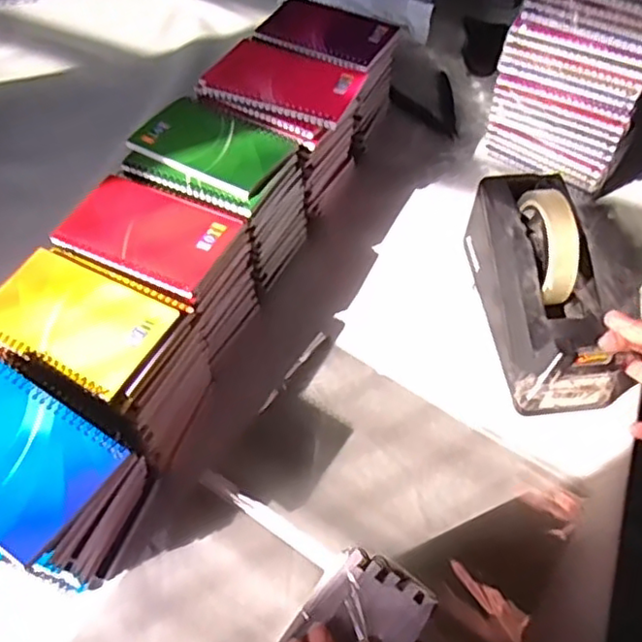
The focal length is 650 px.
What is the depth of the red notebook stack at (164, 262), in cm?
55.5
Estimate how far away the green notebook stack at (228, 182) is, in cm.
61.3
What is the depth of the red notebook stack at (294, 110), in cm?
64.3
